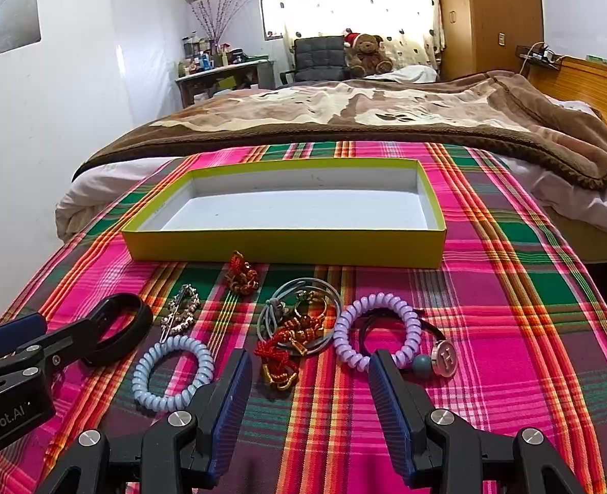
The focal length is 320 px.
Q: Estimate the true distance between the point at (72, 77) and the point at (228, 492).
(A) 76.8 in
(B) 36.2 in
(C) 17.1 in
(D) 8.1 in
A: (A) 76.8 in
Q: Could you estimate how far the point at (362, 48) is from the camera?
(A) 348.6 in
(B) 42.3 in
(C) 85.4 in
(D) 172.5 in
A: (C) 85.4 in
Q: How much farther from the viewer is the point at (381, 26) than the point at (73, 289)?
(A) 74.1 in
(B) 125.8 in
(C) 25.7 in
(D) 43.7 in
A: (A) 74.1 in
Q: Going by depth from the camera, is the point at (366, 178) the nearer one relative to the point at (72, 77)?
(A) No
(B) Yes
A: (B) Yes
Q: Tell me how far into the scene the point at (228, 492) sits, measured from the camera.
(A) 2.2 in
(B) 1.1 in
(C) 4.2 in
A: (C) 4.2 in
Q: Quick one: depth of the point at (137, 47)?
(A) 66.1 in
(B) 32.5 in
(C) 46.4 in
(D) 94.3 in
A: (A) 66.1 in
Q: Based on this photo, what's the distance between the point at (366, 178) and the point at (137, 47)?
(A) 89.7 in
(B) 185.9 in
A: (A) 89.7 in
